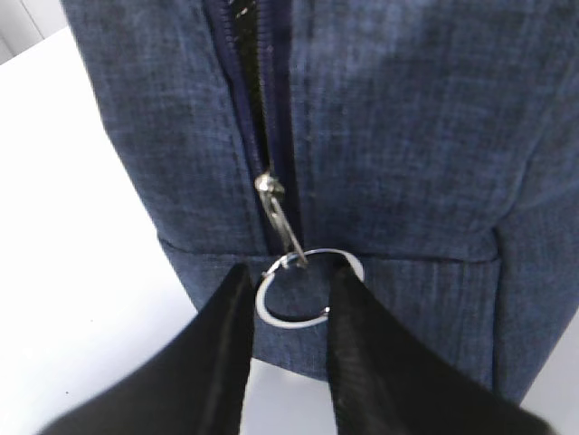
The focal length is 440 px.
Point <121, 268> and point <36, 227>: distance?
A: 3 inches
B: 7 inches
C: 2 inches
D: 16 inches
=> A: 3 inches
How far does the camera sit from point <166, 179>?
A: 2 inches
B: 4 inches
C: 1 inch
=> B: 4 inches
Which is farther away in this picture, point <60, 156> or point <137, 56>?
A: point <137, 56>
B: point <60, 156>
=> B: point <60, 156>
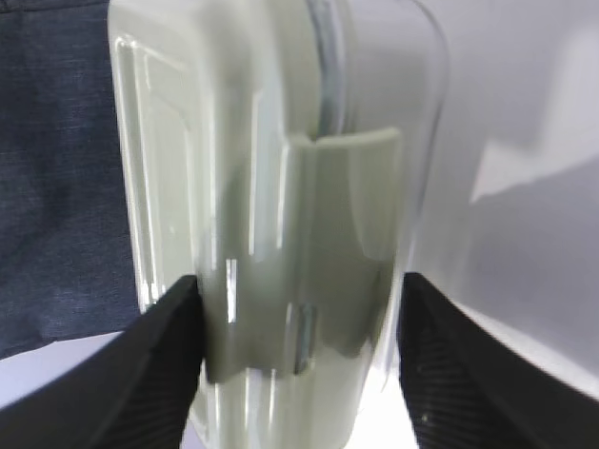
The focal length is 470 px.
Point <224, 120> and point <542, 154>: distance?
A: 5 inches
B: 10 inches
C: 3 inches
D: 1 inch
=> C: 3 inches
How far does the camera sit from point <306, 183>?
A: 3 inches
B: 4 inches
C: 5 inches
D: 2 inches
=> B: 4 inches
Which is farther away in this picture, point <94, 391> or point <580, 178>?
A: point <580, 178>
B: point <94, 391>
=> A: point <580, 178>
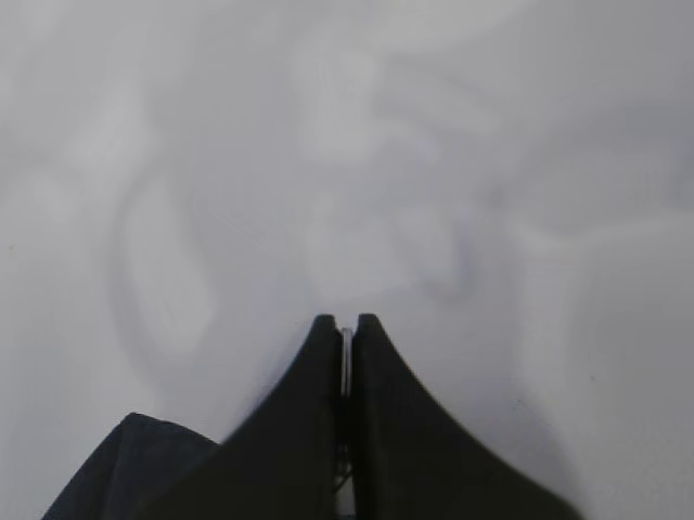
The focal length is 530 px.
Point <156, 325> and point <632, 286>: distance?
A: 14 inches
B: 8 inches
=> B: 8 inches
How far does the camera sit from point <67, 262>?
A: 12 inches
B: 25 inches
=> A: 12 inches
Which is farther away in this picture, point <29, 155> or point <297, 380>?
A: point <29, 155>
B: point <297, 380>
=> A: point <29, 155>
